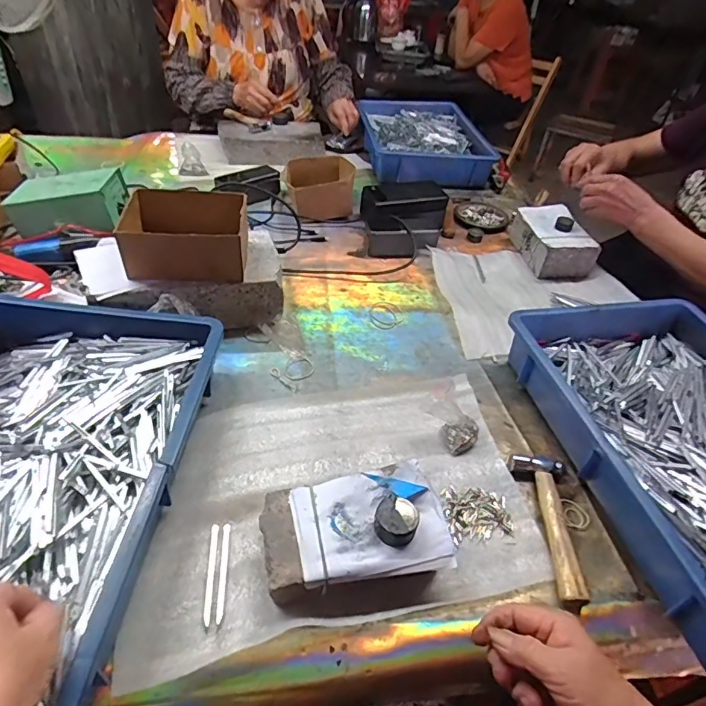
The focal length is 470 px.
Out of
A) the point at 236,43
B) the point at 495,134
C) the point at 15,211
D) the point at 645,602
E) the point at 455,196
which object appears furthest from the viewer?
the point at 495,134

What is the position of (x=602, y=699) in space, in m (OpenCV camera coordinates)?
(0.159, 0.220, 0.302)

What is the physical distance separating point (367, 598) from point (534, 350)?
339 mm

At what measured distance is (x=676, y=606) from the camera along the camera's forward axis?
0.407m

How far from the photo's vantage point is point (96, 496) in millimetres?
437

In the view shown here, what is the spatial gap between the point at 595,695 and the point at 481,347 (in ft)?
1.434

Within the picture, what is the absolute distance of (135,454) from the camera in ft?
1.531

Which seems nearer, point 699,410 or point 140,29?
point 699,410

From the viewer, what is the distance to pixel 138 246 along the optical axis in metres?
0.573

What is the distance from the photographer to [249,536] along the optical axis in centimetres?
45.6

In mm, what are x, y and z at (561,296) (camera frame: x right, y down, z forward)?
(340, -92, 771)

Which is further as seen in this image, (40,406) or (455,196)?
(455,196)

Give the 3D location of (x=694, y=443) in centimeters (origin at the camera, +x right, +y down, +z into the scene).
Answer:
(37.4, 9.9, 52.0)

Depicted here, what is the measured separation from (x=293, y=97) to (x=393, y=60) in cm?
81.7

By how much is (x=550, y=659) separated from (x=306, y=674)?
19.3 centimetres

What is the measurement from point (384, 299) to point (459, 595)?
1.455 feet

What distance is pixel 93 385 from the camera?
51.8 centimetres

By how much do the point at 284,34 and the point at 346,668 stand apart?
1347 mm

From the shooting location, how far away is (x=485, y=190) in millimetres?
1036

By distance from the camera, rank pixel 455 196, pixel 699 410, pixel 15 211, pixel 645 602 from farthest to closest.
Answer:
pixel 455 196, pixel 15 211, pixel 699 410, pixel 645 602

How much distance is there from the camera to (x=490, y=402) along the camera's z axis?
23.96 inches

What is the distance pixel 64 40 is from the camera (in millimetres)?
1403

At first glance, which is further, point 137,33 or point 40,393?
point 137,33
